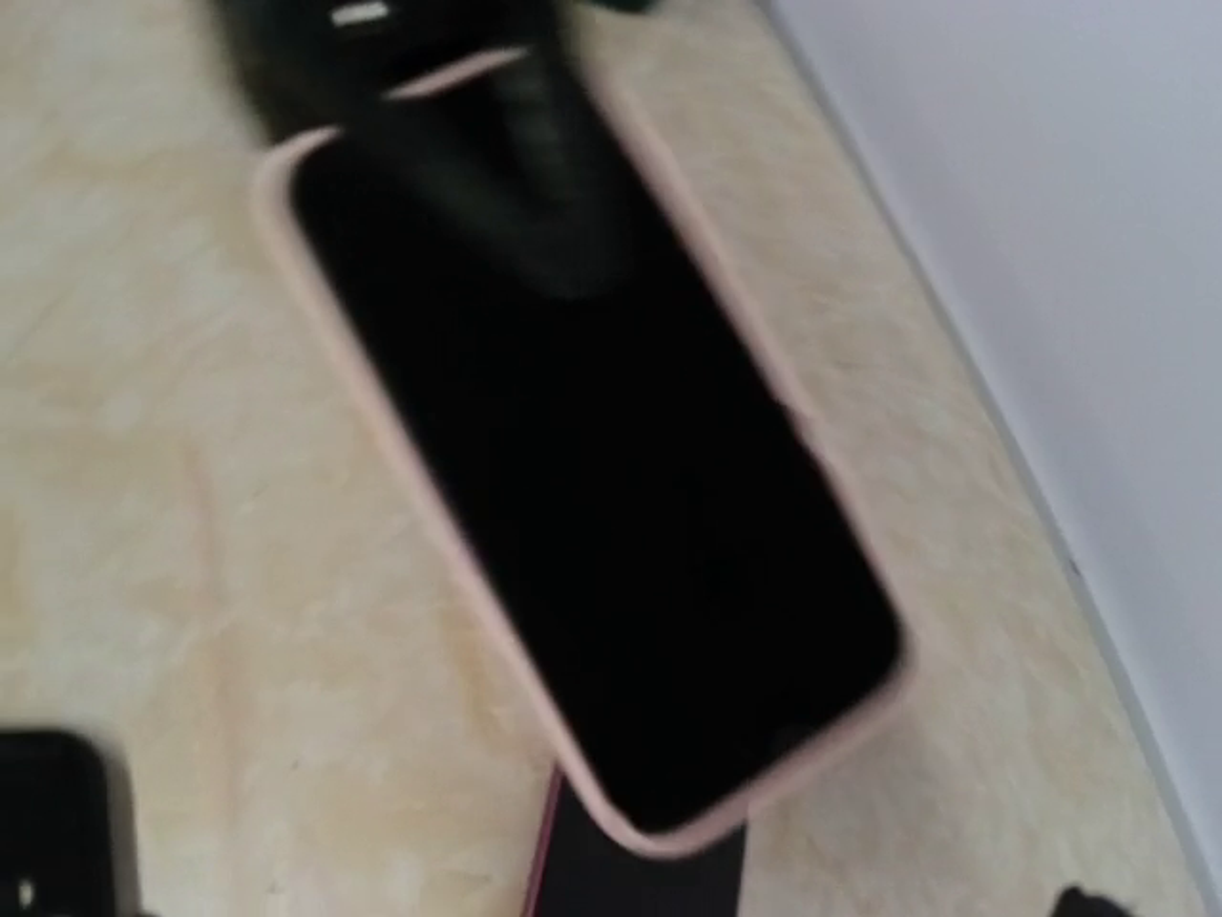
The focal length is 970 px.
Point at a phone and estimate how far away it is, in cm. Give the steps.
Pixel: (608, 459)
Opposite edges: (434, 528), (767, 340)
Apparent size = √((767 - 434)² + (528 - 340)²) = 382 px
Real size ≈ 7.5 cm
Depth = focal length × real size / apparent size = 970 × 7.5 / 382 = 19.0 cm
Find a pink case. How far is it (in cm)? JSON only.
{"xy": [821, 749], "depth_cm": 17.9}
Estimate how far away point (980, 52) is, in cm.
52.1
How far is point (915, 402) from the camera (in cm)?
48.9
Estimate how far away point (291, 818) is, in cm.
26.5
